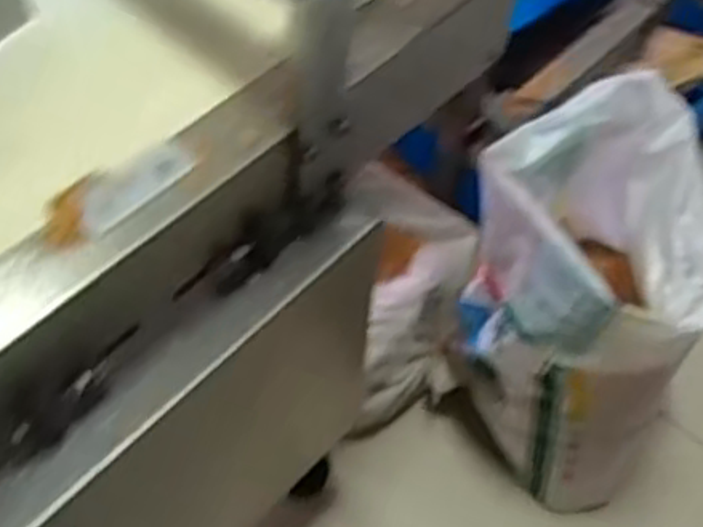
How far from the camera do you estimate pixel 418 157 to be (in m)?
1.425

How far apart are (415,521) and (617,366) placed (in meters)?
0.392

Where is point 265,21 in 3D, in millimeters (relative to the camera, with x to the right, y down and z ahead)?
(-61, -173, 691)

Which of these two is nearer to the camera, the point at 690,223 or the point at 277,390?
the point at 690,223

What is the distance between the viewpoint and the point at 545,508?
1278 mm

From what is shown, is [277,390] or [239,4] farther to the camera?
[277,390]

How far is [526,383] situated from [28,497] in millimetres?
600

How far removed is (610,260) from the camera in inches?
49.65

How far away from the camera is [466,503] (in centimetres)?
127.4

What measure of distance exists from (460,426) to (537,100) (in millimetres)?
456

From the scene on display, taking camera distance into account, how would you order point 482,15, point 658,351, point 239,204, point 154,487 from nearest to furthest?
point 239,204 < point 482,15 < point 658,351 < point 154,487

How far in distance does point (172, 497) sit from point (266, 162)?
62.0 centimetres

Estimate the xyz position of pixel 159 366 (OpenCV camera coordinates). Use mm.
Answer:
(-140, 74, 722)

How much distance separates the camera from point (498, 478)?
4.288 feet

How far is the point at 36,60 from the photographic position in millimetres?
760

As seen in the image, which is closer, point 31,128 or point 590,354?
point 31,128

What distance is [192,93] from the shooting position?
723 mm

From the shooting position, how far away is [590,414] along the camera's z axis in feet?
3.674

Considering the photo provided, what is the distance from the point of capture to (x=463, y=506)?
1.272 m

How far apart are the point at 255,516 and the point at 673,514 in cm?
54.1

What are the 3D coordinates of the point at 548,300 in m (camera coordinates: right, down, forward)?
(0.196, 0.036, 0.970)

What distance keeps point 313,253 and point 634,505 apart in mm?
733

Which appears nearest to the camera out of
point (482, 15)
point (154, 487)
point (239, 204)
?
point (239, 204)
